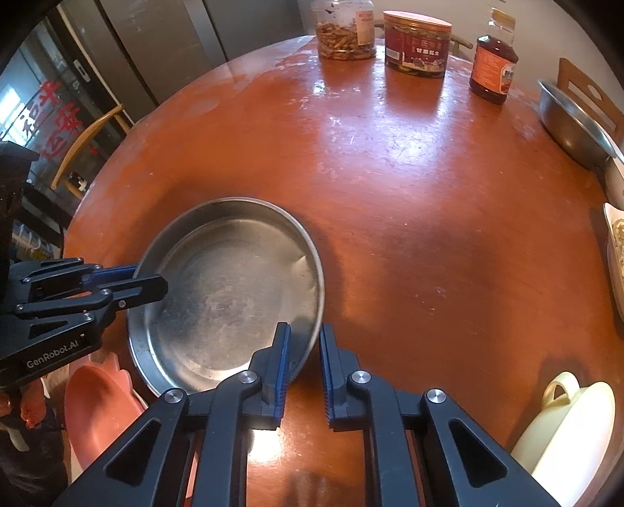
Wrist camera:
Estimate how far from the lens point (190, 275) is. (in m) 0.157 m
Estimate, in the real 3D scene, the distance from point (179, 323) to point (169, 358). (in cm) 2.6 cm
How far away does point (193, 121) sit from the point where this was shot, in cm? 26.2 cm
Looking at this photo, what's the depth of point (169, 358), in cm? 13.0 cm
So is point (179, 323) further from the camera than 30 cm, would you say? No
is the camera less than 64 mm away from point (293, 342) No
